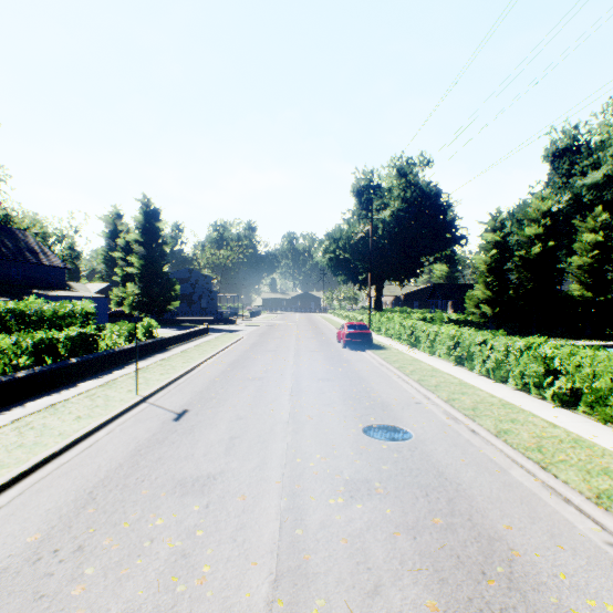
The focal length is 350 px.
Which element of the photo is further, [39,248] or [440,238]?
[440,238]

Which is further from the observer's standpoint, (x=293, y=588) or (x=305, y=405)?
(x=305, y=405)

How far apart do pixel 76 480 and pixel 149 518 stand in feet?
6.29

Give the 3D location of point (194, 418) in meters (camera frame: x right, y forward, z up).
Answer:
(-2.87, 8.76, -2.89)

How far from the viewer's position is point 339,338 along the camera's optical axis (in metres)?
24.9

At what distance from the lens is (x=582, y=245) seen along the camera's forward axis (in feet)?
120

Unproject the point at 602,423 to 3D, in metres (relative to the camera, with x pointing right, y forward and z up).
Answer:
(7.10, 8.68, -2.85)

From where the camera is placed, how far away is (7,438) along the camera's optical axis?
6946 millimetres

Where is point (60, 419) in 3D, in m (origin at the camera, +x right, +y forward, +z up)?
(-5.93, 8.14, -2.75)

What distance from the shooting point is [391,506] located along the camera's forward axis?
510 cm

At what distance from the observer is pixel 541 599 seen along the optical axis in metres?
3.54

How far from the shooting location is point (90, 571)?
364 centimetres

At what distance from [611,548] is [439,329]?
14.8 meters

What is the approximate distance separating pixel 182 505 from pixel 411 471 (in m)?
3.88

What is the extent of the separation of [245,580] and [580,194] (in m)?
53.8

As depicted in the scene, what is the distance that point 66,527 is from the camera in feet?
14.4

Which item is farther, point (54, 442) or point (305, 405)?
point (305, 405)

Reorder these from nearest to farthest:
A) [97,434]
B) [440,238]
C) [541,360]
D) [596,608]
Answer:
[596,608], [97,434], [541,360], [440,238]

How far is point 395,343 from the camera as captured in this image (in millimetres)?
25664

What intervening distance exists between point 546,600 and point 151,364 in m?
15.4

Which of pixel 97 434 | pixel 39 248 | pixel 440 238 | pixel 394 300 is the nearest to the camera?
pixel 97 434

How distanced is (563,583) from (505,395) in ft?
27.4

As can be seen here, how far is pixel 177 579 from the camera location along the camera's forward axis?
3.58m
